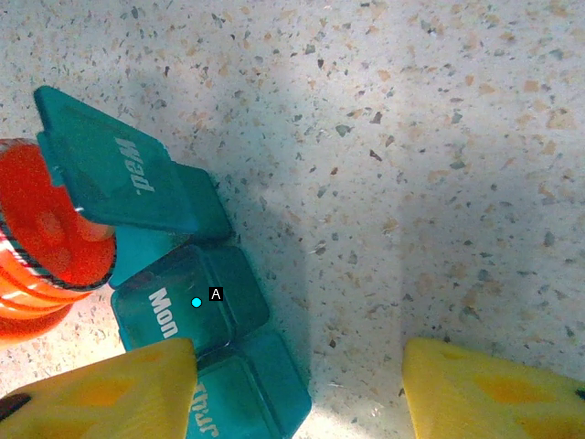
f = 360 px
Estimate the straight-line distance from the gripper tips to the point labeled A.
about 3.0 centimeters
